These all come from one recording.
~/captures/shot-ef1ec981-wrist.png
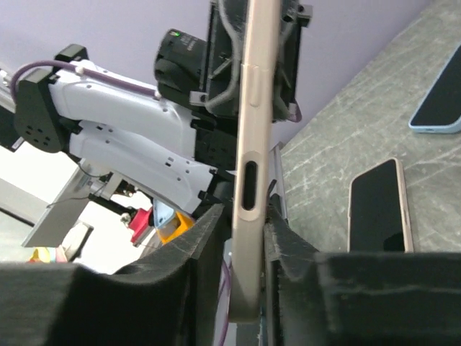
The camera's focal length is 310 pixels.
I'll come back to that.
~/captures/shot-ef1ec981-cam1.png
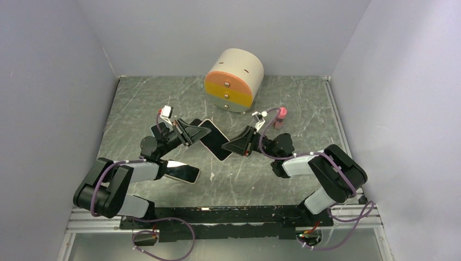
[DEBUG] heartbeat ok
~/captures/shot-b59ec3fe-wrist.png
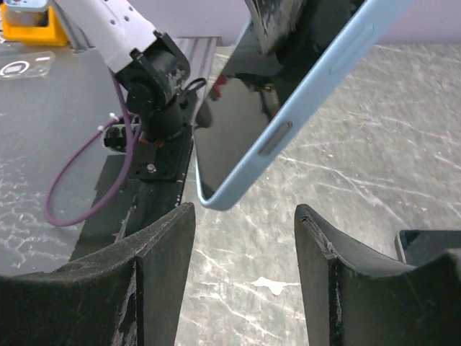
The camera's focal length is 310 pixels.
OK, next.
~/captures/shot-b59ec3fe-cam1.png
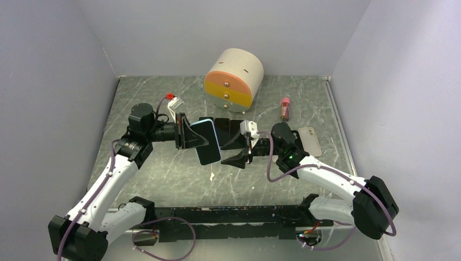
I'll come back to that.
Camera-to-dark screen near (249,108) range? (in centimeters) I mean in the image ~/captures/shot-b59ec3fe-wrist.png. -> 13.1cm
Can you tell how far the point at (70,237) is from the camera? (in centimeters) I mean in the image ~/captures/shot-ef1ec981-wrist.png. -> 313.9cm
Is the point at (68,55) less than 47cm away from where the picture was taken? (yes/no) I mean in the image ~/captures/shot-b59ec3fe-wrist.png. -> No
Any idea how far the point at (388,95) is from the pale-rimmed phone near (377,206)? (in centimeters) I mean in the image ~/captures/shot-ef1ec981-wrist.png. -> 23.2cm
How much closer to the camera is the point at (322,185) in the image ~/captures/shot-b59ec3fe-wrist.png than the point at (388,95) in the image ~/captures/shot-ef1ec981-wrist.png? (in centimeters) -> 6.8cm
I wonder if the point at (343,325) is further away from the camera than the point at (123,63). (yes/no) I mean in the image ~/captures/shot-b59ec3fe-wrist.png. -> No
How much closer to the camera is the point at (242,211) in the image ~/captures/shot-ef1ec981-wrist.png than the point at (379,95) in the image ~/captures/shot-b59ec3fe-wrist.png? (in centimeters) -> 41.3cm
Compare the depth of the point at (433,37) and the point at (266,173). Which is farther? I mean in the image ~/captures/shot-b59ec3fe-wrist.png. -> The point at (433,37)
